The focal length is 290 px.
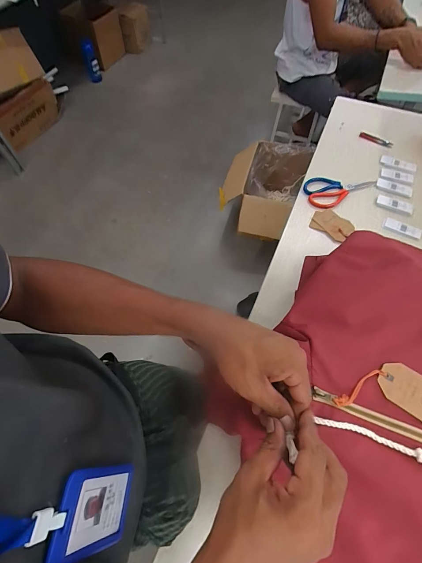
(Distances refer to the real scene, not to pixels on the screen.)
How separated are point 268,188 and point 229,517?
172.3cm

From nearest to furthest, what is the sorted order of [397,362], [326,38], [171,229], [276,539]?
[276,539] → [397,362] → [326,38] → [171,229]

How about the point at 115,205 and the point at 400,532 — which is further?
the point at 115,205

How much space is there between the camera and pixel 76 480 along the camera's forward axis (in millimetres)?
249

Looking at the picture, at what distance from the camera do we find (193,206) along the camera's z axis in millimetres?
1707

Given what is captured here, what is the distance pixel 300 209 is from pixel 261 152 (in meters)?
0.958

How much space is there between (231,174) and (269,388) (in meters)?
1.597

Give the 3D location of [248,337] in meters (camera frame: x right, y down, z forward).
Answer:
(0.035, 0.052, 0.266)

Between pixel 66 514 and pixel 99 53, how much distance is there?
2701 millimetres

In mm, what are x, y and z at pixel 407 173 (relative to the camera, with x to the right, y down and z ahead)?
(527, -289, 769)

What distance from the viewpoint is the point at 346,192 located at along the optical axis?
0.752 m

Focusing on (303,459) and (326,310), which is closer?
(303,459)

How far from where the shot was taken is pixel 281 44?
137.4 centimetres

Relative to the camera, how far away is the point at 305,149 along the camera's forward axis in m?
1.558

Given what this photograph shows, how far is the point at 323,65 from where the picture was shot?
133.5cm

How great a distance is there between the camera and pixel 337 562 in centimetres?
29.7

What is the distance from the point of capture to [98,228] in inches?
69.89

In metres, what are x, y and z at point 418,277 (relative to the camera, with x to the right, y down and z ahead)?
(0.311, -0.006, 0.430)

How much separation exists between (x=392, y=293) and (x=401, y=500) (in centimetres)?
25.5

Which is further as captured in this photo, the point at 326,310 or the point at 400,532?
the point at 326,310

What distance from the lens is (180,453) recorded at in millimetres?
389

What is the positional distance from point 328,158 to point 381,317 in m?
0.571

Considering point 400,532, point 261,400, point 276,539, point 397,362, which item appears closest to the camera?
point 276,539
